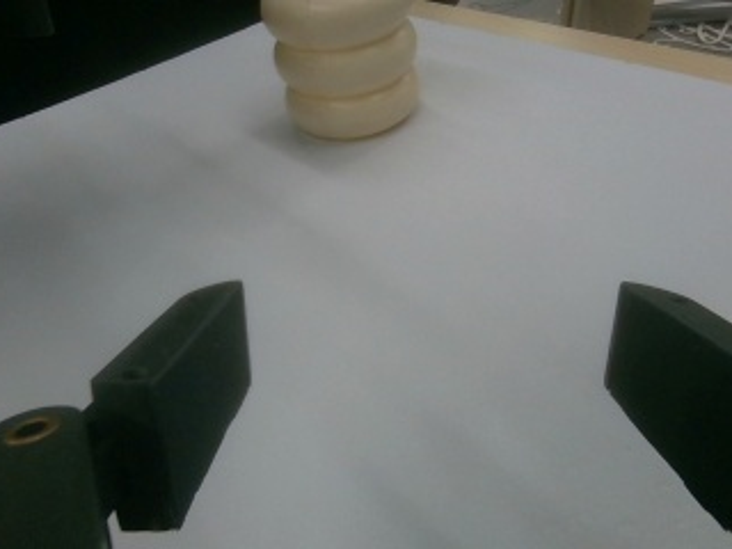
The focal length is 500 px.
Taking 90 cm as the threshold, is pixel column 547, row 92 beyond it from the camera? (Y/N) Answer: N
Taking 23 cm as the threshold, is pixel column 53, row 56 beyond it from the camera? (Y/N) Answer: Y
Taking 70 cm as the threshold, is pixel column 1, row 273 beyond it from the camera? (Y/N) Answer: N
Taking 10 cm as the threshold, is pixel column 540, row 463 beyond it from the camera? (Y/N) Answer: Y
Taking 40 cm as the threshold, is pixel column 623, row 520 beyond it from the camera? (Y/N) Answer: N
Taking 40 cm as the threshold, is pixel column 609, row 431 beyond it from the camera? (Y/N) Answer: N
